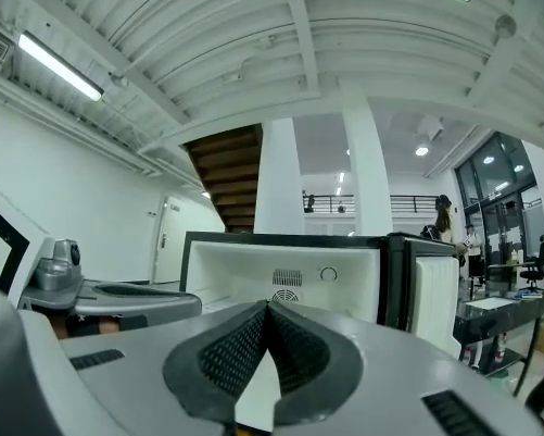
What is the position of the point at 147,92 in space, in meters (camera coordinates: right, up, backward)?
(-1.400, 1.423, -1.302)

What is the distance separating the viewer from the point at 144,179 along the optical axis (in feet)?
9.835

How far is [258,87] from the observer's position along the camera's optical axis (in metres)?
1.550

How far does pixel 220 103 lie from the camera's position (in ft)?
5.744

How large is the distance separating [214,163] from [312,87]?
1.841 m

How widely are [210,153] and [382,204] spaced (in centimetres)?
247.5

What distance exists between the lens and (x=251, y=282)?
53.9cm

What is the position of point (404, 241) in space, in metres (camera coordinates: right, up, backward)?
(0.212, -0.038, -0.222)

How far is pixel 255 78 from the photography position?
143.4 centimetres

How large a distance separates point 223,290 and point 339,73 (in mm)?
2068

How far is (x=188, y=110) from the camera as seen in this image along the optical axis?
6.004 ft

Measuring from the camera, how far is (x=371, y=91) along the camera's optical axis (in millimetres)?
1220

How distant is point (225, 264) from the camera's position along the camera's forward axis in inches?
19.75

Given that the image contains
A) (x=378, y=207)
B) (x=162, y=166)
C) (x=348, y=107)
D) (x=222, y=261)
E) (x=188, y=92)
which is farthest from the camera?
(x=162, y=166)

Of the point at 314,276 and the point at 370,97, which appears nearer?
the point at 314,276

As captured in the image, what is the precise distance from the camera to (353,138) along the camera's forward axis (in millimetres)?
1175

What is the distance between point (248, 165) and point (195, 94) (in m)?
1.261

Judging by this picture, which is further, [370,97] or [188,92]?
[188,92]

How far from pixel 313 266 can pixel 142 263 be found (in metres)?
4.062

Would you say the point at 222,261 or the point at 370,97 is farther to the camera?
the point at 370,97

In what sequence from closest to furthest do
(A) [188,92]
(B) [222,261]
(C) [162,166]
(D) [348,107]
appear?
(B) [222,261] < (D) [348,107] < (A) [188,92] < (C) [162,166]

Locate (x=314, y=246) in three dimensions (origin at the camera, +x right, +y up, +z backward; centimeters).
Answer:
(7.9, -5.2, -29.7)

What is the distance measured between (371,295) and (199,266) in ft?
1.272
